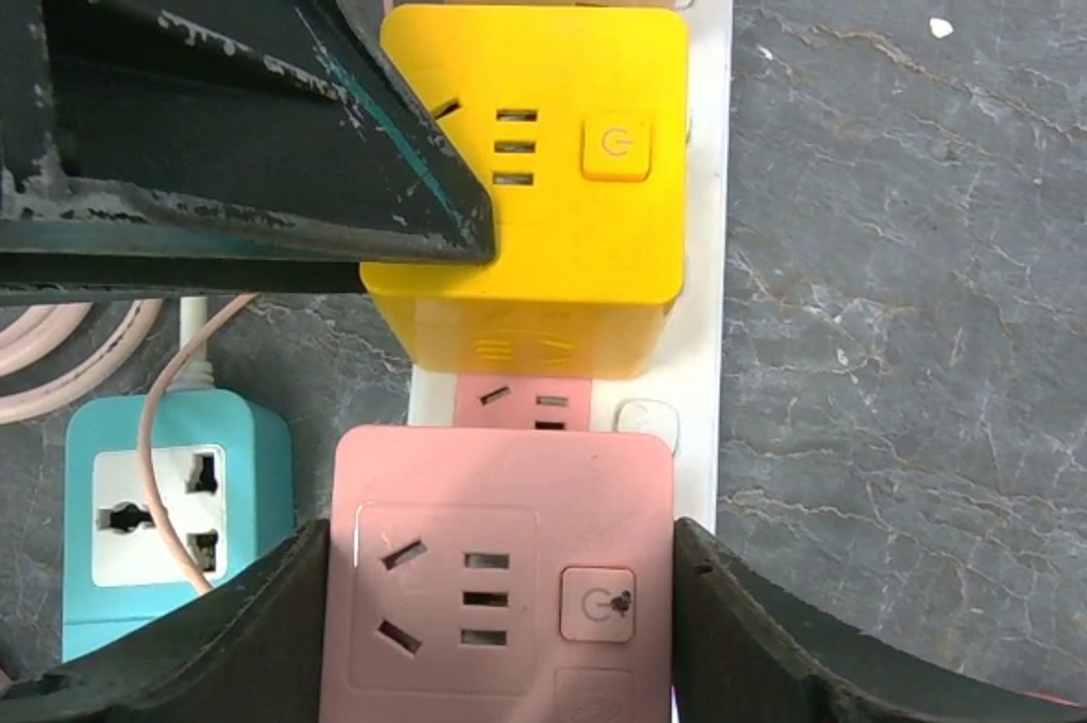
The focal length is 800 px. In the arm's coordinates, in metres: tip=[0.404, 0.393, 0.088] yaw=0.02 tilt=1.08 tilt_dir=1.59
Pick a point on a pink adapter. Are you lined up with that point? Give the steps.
Pink adapter: pixel (499, 552)
Where the gripper would land if it went straight down: (500, 534)
Offset right in the picture ≈ 0.000 m
Offset up in the picture ≈ -0.004 m
Picture right, in the arm's axes = (cos(yaw), sin(yaw)) = (cos(0.02), sin(0.02)) = (1.000, 0.020)
Picture up, in the arm's axes = (-sin(yaw), cos(yaw)) = (-0.020, 1.000)
Move = offset right × picture right + offset up × picture up = 0.000 × (1.000, 0.020) + (-0.004) × (-0.020, 1.000) = (0.000, -0.004) m
Goal = tip + move = (0.404, 0.393) + (0.000, -0.004) = (0.404, 0.389) m
Distance to move = √(0.000² + (-0.004)²) = 0.004 m
Lined up (within 0.02 m)? 0.004 < 0.02, so yes
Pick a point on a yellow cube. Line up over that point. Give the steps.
Yellow cube: pixel (549, 83)
Where the gripper would land if it went straight down: (500, 534)
Offset right in the picture ≈ 0.009 m
Offset up in the picture ≈ 0.083 m
Picture right, in the arm's axes = (cos(yaw), sin(yaw)) = (cos(0.02), sin(0.02)) = (1.000, 0.020)
Picture up, in the arm's axes = (-sin(yaw), cos(yaw)) = (-0.020, 1.000)
Move = offset right × picture right + offset up × picture up = 0.009 × (1.000, 0.020) + 0.083 × (-0.020, 1.000) = (0.007, 0.083) m
Goal = tip + move = (0.404, 0.393) + (0.007, 0.083) = (0.411, 0.476) m
Distance to move = √(0.007² + 0.083²) = 0.083 m
Lined up before the move (within 0.02 m)? 0.083 ≥ 0.02, so no
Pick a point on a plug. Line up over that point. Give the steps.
Plug: pixel (222, 441)
Where the gripper would land if it went straight down: (500, 534)
Offset right in the picture ≈ -0.069 m
Offset up in the picture ≈ 0.027 m
Picture right, in the arm's axes = (cos(yaw), sin(yaw)) = (cos(0.02), sin(0.02)) = (1.000, 0.020)
Picture up, in the arm's axes = (-sin(yaw), cos(yaw)) = (-0.020, 1.000)
Move = offset right × picture right + offset up × picture up = -0.069 × (1.000, 0.020) + 0.027 × (-0.020, 1.000) = (-0.070, 0.026) m
Goal = tip + move = (0.404, 0.393) + (-0.070, 0.026) = (0.334, 0.419) m
Distance to move = √((-0.070)² + 0.026²) = 0.075 m
Lined up before the move (within 0.02 m)? 0.075 ≥ 0.02, so no
